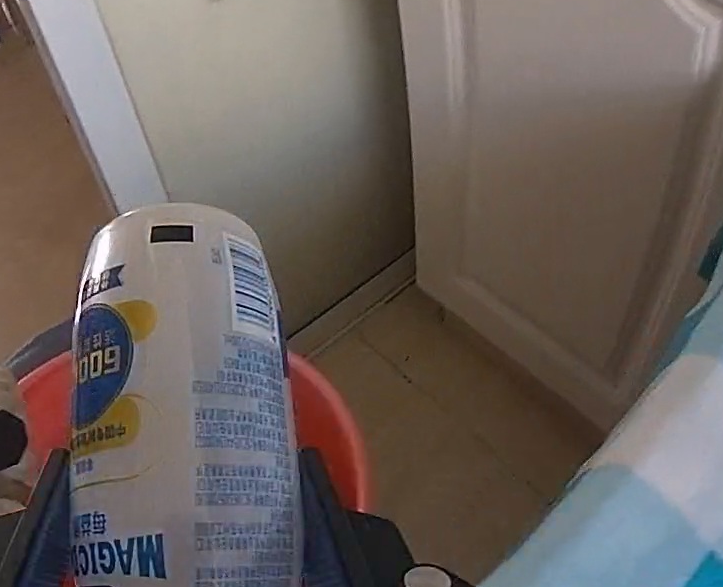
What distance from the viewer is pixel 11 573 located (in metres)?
0.068

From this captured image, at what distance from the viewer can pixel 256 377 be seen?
99 mm

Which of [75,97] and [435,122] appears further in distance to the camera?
[435,122]

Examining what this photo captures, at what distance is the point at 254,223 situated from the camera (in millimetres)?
722

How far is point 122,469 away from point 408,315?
0.884m

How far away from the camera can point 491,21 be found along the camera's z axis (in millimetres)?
500

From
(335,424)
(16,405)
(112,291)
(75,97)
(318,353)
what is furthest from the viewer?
(318,353)

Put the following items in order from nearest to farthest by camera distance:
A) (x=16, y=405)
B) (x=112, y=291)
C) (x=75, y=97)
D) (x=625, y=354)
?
(x=112, y=291) → (x=16, y=405) → (x=75, y=97) → (x=625, y=354)

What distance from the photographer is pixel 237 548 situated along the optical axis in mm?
84

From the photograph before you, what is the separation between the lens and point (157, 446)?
0.086 metres

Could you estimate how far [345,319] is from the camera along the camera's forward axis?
935 mm

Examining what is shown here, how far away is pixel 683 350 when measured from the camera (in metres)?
0.212

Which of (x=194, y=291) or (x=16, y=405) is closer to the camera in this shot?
(x=194, y=291)

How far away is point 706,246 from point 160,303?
0.488 meters

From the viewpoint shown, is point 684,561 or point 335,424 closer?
point 684,561

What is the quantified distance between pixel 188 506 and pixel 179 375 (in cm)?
2.1

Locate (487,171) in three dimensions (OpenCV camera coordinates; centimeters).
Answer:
(13.6, -12.5, 63.0)

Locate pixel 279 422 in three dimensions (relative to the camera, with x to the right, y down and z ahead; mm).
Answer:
(-13, 21, 100)

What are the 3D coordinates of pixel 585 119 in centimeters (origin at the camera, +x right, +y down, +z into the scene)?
(19.8, -14.4, 48.9)

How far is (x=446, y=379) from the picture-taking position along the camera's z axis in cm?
88.5

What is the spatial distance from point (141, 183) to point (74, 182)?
944 millimetres

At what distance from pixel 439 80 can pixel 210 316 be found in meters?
0.554

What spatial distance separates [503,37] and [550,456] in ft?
1.763
